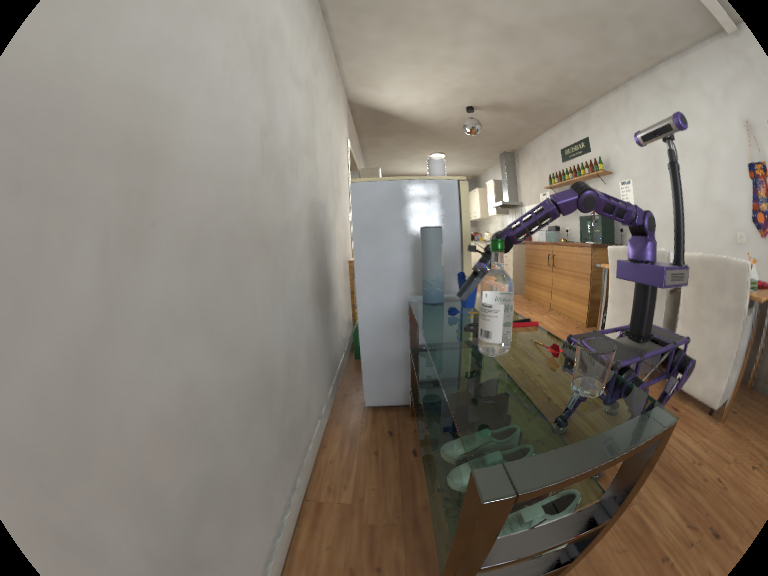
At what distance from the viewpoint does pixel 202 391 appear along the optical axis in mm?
435

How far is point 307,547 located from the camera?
0.586 metres

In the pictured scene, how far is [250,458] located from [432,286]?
912mm

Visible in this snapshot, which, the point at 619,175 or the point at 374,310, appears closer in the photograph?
the point at 374,310

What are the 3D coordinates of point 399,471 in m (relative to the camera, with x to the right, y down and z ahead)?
(0.067, 0.794, 0.983)

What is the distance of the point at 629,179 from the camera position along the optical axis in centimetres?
191.7

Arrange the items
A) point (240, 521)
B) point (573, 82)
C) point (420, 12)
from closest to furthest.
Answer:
point (240, 521) < point (420, 12) < point (573, 82)

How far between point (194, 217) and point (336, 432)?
1.233m

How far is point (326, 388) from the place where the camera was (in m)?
1.480

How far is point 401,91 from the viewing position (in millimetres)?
2590

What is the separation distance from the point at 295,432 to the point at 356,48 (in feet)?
9.289

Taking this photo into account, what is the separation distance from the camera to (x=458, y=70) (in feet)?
6.846

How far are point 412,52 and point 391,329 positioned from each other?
2.446 m

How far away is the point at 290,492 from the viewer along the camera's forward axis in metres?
0.744

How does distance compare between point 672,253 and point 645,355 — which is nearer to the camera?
point 645,355

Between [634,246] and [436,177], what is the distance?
0.984 meters

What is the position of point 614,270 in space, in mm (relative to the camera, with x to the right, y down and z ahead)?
(1696, -129, 1477)

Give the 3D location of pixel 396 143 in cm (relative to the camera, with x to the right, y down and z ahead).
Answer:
(22.7, -262.3, 442.4)

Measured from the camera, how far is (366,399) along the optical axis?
147.7cm

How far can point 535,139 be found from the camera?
12.198 ft

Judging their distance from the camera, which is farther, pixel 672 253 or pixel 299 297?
pixel 672 253

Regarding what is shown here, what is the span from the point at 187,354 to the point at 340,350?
1.641 m

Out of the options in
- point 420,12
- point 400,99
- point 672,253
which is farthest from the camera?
point 400,99
